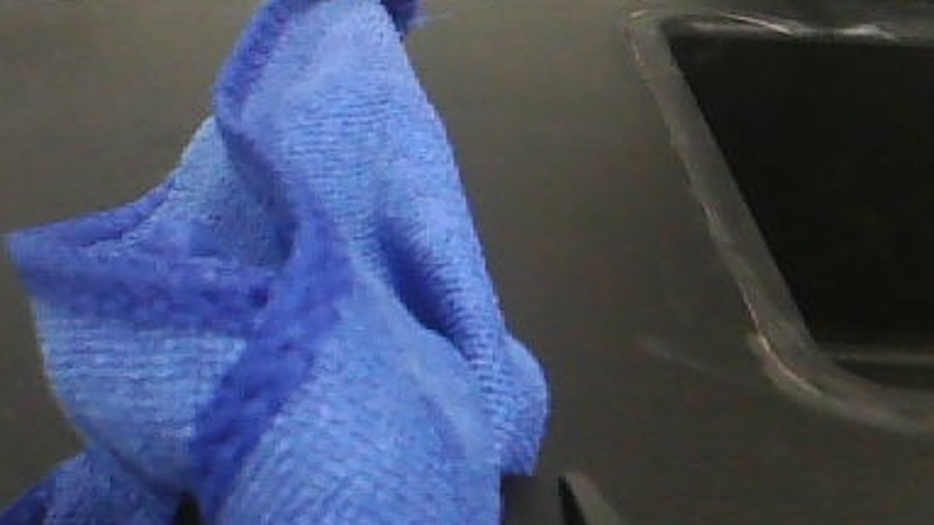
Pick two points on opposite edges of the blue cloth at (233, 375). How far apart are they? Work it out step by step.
True span ≈ 5.0 cm
Endpoints: (39, 328), (534, 449)
Span in pixels = √((534 - 39)² + (449 - 328)²) = 510 px
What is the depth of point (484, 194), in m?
0.63
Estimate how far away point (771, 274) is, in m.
0.58
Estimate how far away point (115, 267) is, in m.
0.11
